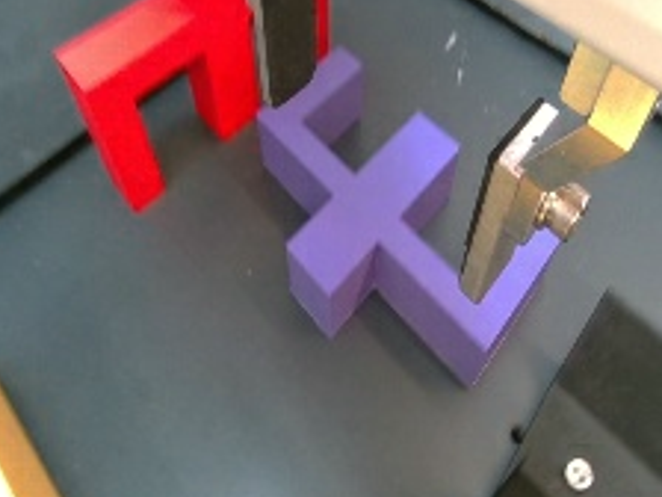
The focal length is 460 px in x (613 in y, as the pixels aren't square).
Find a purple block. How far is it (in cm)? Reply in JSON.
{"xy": [362, 238], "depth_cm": 22.4}
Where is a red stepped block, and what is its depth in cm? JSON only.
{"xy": [199, 25], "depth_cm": 23.9}
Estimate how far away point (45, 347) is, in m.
0.229
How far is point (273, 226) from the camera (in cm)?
26.3
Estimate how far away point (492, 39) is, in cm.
34.1
